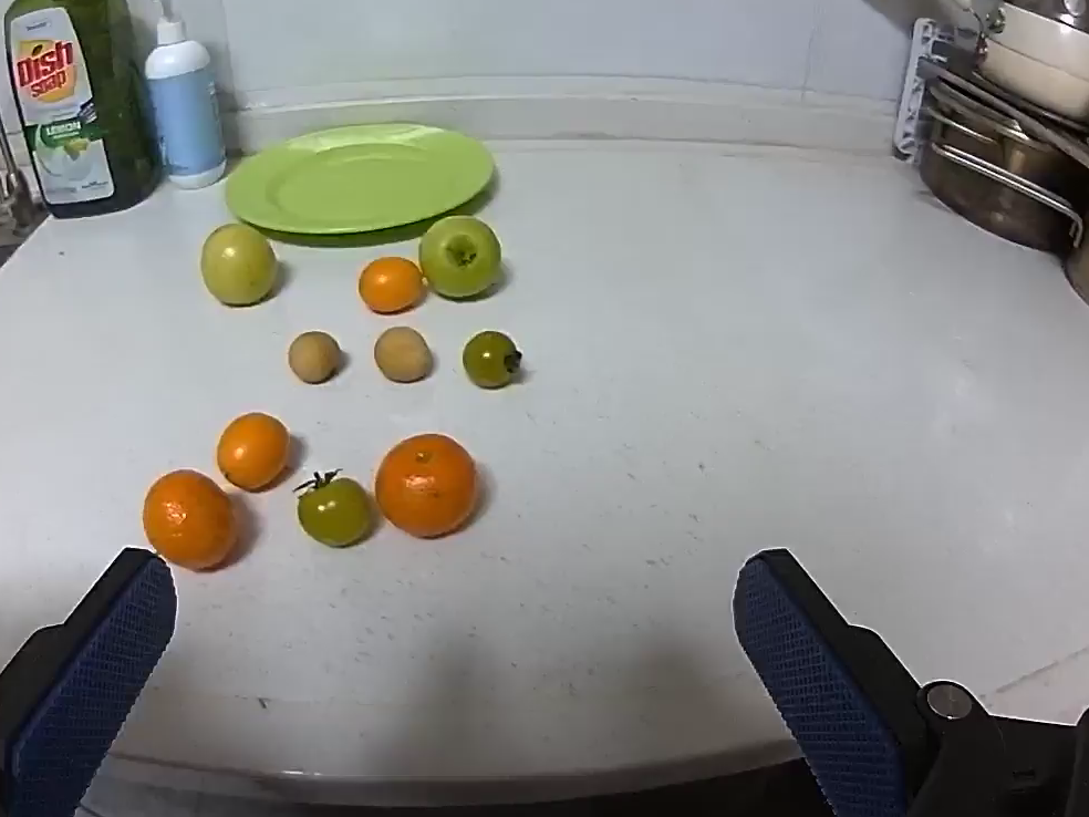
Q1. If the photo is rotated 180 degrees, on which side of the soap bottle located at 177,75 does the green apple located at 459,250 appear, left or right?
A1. left

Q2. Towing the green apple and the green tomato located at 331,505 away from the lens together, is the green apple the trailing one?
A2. no

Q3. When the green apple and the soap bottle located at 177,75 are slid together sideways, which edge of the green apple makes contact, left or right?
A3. left

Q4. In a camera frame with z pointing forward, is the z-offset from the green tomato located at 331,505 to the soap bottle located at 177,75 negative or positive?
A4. positive

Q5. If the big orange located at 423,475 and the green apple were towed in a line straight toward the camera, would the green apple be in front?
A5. no

